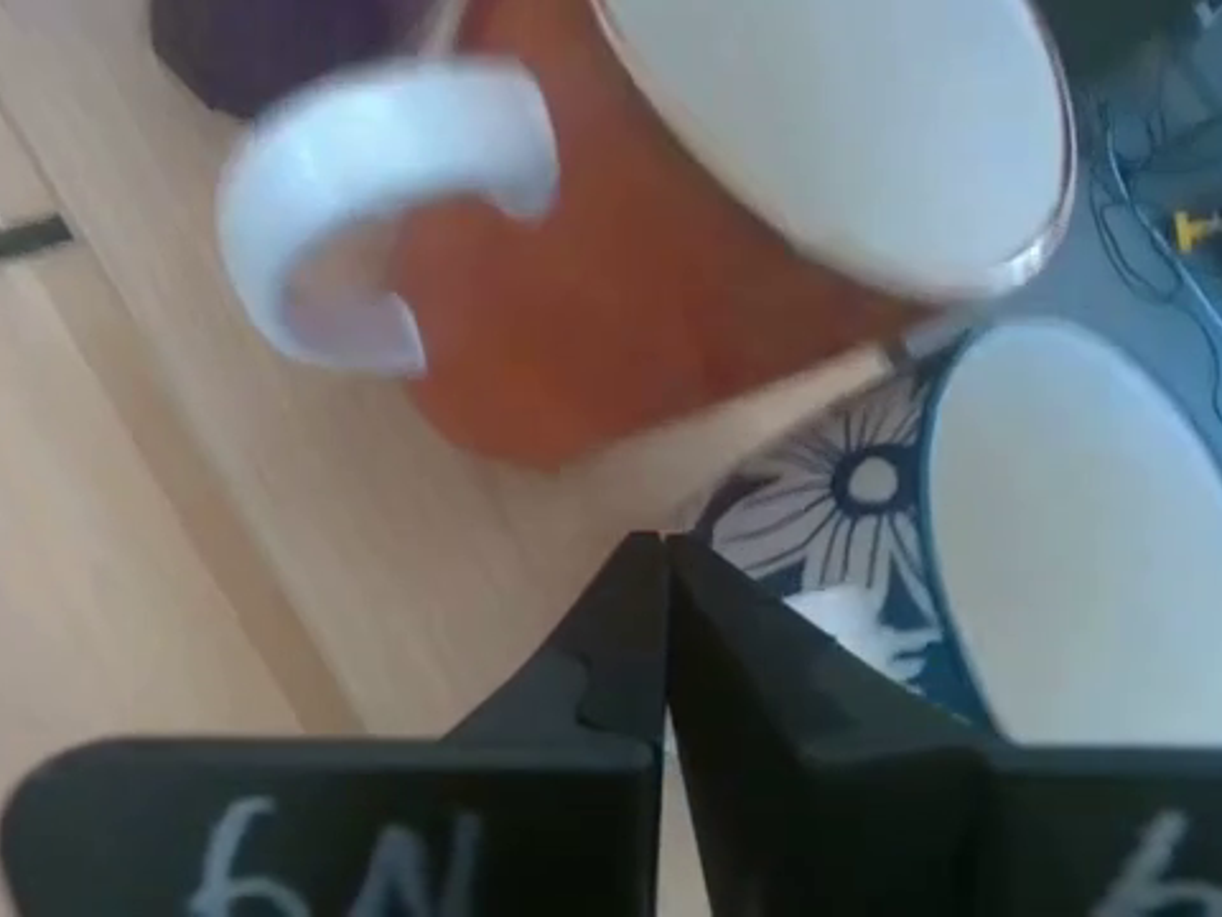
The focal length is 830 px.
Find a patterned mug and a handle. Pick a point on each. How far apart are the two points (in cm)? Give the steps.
Patterned mug: at (991, 523), depth ≈ 11.9 cm
Handle: at (408, 131), depth ≈ 9.7 cm
Gap in the image plane ≈ 9.3 cm
Depth gap = 11.9 − 9.7 = 2.2 cm
Total distance = √(gap in the image plane² + depth gap²) = √(9.3² + 2.2²) = 9.6 cm
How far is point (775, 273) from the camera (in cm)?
10.4
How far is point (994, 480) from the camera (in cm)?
12.2
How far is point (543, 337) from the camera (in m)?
0.137
